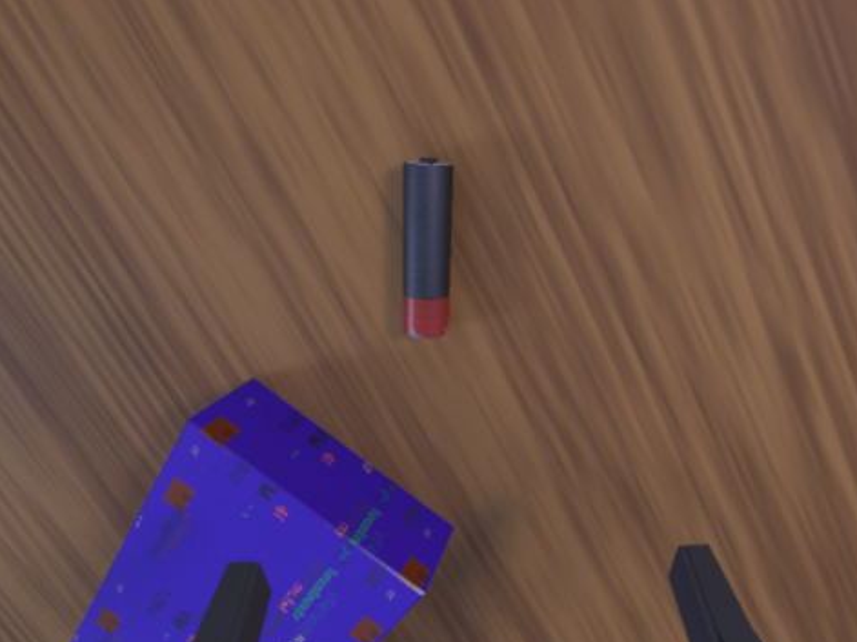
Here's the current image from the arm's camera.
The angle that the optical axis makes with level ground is 66 degrees.
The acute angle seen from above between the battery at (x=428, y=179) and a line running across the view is 89 degrees.
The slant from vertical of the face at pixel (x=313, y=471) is 0 degrees.
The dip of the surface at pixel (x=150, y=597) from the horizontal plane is 0 degrees.
